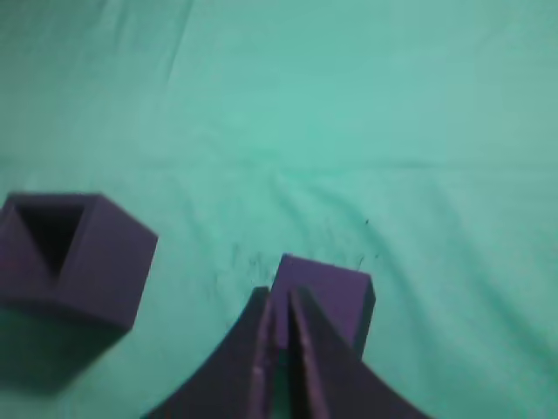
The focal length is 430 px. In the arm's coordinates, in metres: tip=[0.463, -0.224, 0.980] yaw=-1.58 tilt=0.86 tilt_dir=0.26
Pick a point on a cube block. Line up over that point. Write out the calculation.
Cube block: pixel (326, 288)
Spot straight below the gripper: (339, 325)
Offset right in the picture ~ -0.006 m
Offset up in the picture ~ 0.021 m
Picture right, in the arm's axes = (cos(yaw), sin(yaw)) = (cos(-1.58), sin(-1.58)) = (-0.009, -1.000)
Picture up, in the arm's axes = (-sin(yaw), cos(yaw)) = (1.000, -0.009)
Move = offset right * picture right + offset up * picture up = -0.006 * (-0.009, -1.000) + 0.021 * (1.000, -0.009) = (0.021, 0.006) m
New position = tip + move = (0.463, -0.224) + (0.021, 0.006) = (0.484, -0.218) m
Length of the move = sqrt(0.021**2 + 0.006**2) = 0.022 m
Lined up before moving (within 0.02 m)? 0.022 >= 0.02, so no
